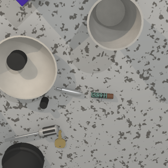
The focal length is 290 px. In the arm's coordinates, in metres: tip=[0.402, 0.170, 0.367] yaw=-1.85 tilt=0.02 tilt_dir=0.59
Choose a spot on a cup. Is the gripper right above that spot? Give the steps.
Cup: at (115, 23)
Going straight down, the gripper lands at: (88, 19)
Error right in the picture: about 0.048 m
Error up in the picture: about -0.027 m
Picture right, in the arm's axes = (cos(yaw), sin(yaw)) = (cos(-1.85), sin(-1.85)) = (-0.276, -0.961)
Picture up, in the arm's axes = (-sin(yaw), cos(yaw)) = (0.961, -0.276)
Move = error right * picture right + error up * picture up = 0.048 * (-0.276, -0.961) + (-0.027) * (0.961, -0.276) = (-0.039, -0.039) m
New position = tip + move = (0.402, 0.170) + (-0.039, -0.039) = (0.363, 0.131) m
Distance to move = sqrt((-0.039)^2 + (-0.039)^2) = 0.055 m
Lined up (within 0.02 m)? 0.055 >= 0.02, so no
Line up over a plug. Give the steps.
Plug: at (69, 91)
Going straight down, the gripper lands at: (88, 19)
Error right in the picture: about -0.039 m
Error up in the picture: about -0.158 m
Picture right, in the arm's axes = (cos(yaw), sin(yaw)) = (cos(-1.85), sin(-1.85)) = (-0.276, -0.961)
Picture up, in the arm's axes = (-sin(yaw), cos(yaw)) = (0.961, -0.276)
Move = error right * picture right + error up * picture up = -0.039 * (-0.276, -0.961) + (-0.158) * (0.961, -0.276) = (-0.141, 0.081) m
New position = tip + move = (0.402, 0.170) + (-0.141, 0.081) = (0.261, 0.251) m
Distance to move = sqrt((-0.141)^2 + 0.081^2) = 0.163 m
Lined up already (within 0.02 m)? 0.163 >= 0.02, so no
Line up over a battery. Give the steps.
Battery: at (102, 95)
Going straight down, the gripper lands at: (88, 19)
Error right in the picture: about 0.025 m
Error up in the picture: about -0.168 m
Picture right, in the arm's axes = (cos(yaw), sin(yaw)) = (cos(-1.85), sin(-1.85)) = (-0.276, -0.961)
Picture up, in the arm's axes = (-sin(yaw), cos(yaw)) = (0.961, -0.276)
Move = error right * picture right + error up * picture up = 0.025 * (-0.276, -0.961) + (-0.168) * (0.961, -0.276) = (-0.168, 0.022) m
New position = tip + move = (0.402, 0.170) + (-0.168, 0.022) = (0.234, 0.192) m
Distance to move = sqrt((-0.168)^2 + 0.022^2) = 0.169 m
Lined up already (within 0.02 m)? 0.169 >= 0.02, so no
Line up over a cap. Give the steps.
Cap: at (16, 60)
Going straight down, the gripper lands at: (88, 19)
Error right in the picture: about -0.131 m
Error up in the picture: about -0.087 m
Picture right, in the arm's axes = (cos(yaw), sin(yaw)) = (cos(-1.85), sin(-1.85)) = (-0.276, -0.961)
Picture up, in the arm's axes = (-sin(yaw), cos(yaw)) = (0.961, -0.276)
Move = error right * picture right + error up * picture up = -0.131 * (-0.276, -0.961) + (-0.087) * (0.961, -0.276) = (-0.047, 0.150) m
New position = tip + move = (0.402, 0.170) + (-0.047, 0.150) = (0.355, 0.320) m
Distance to move = sqrt((-0.047)^2 + 0.150^2) = 0.157 m
Lined up already (within 0.02 m)? 0.157 >= 0.02, so no
